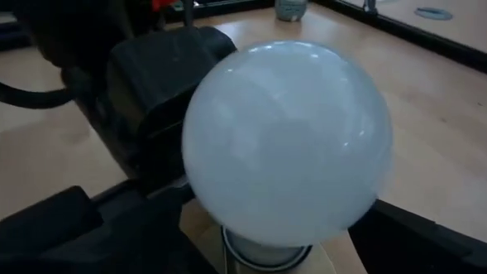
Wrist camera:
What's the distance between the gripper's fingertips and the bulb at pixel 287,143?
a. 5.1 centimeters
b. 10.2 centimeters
a
